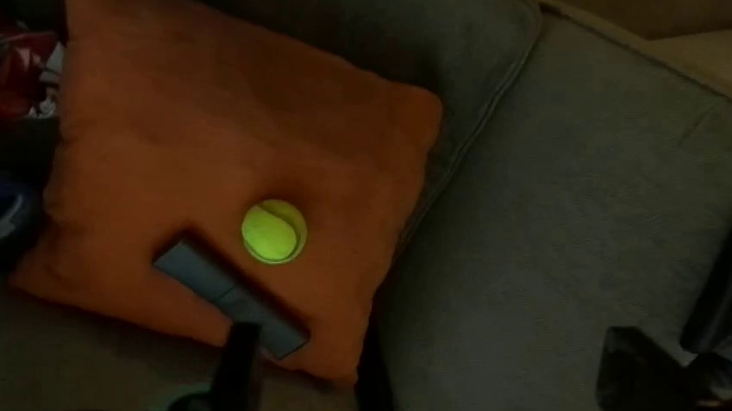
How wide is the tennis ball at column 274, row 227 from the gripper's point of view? Approximately 6.2 centimeters.
